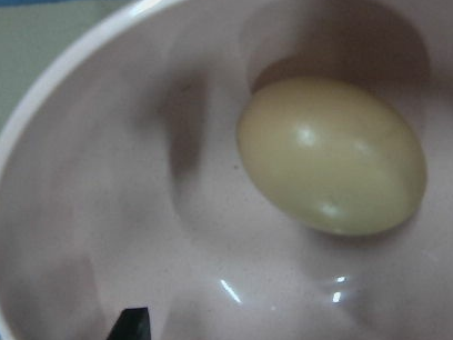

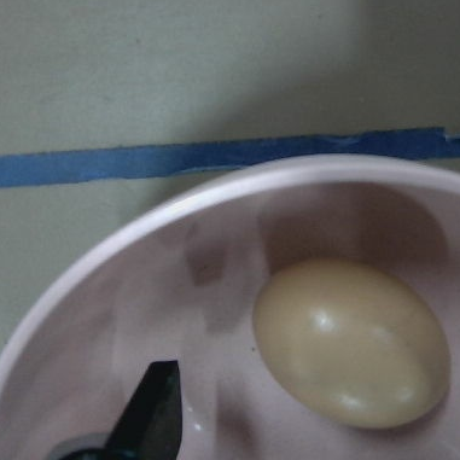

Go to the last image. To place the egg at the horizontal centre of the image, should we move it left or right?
Left
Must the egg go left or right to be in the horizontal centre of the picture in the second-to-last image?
Left
